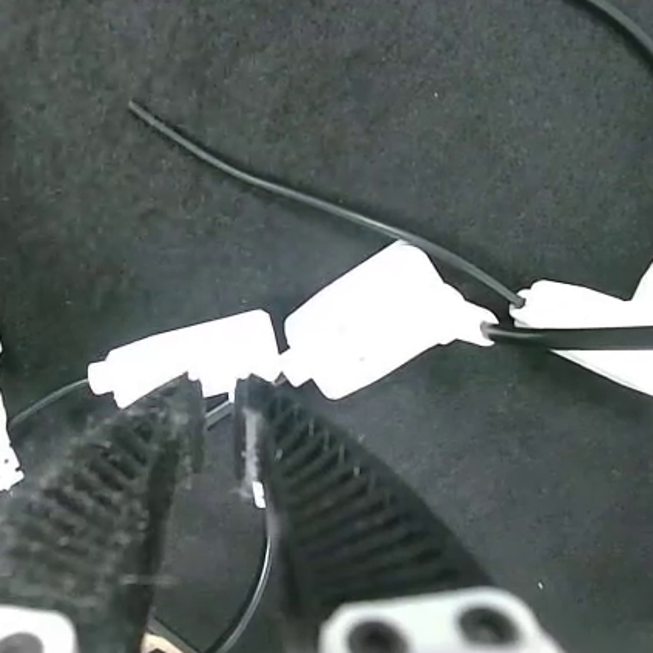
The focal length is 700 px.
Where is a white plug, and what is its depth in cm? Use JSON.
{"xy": [181, 355], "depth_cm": 20.5}
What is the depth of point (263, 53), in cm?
20.8
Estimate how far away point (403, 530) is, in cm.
9.4
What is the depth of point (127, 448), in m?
0.113
